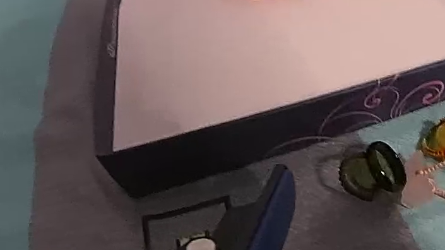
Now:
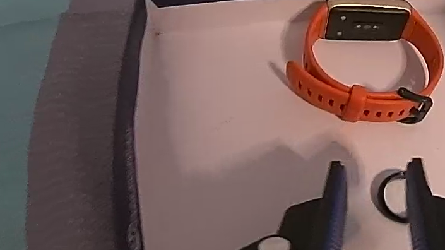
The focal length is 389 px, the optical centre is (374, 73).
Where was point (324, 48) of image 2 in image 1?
out of view
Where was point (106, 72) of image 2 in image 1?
[103, 4]
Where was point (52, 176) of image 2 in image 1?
[65, 61]
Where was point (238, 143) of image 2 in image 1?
[184, 19]
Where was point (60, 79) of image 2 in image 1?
[73, 16]
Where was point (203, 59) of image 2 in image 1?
out of view
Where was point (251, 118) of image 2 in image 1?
[194, 6]
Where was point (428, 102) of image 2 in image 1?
out of view
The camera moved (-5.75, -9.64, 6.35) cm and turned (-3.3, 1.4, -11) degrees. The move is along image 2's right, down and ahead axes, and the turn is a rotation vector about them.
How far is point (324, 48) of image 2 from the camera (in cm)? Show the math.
Match in image 1: out of view, so can't triangulate
Estimated depth ≈ 19.2 cm
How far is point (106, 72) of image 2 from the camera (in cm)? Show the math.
Match in image 1: (103, 4)
Lens distortion: too large to triangulate
Estimated depth ≈ 15.0 cm
